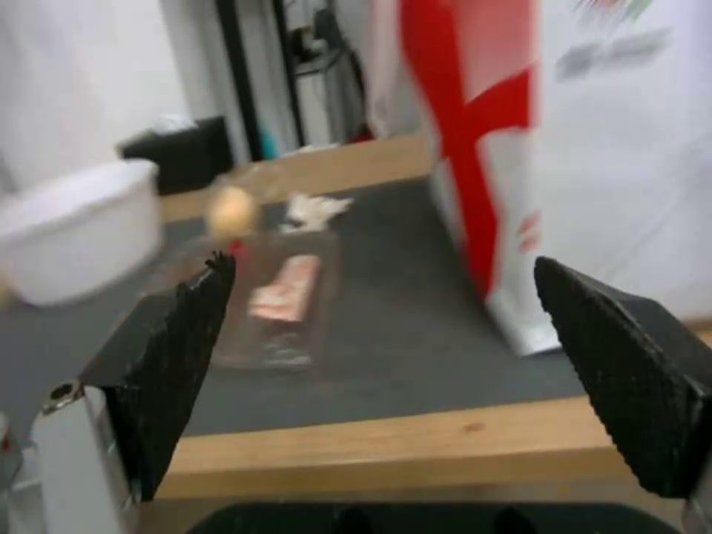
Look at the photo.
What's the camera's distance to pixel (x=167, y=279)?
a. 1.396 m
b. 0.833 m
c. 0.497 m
c

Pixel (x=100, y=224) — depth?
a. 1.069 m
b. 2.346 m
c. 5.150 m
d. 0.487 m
d

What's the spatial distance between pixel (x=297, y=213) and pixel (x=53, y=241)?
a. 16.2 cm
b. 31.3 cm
b

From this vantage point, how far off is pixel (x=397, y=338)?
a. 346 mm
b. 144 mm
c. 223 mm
a

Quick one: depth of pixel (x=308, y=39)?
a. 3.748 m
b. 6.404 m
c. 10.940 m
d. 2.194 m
d

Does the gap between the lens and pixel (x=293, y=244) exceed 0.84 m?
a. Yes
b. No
b

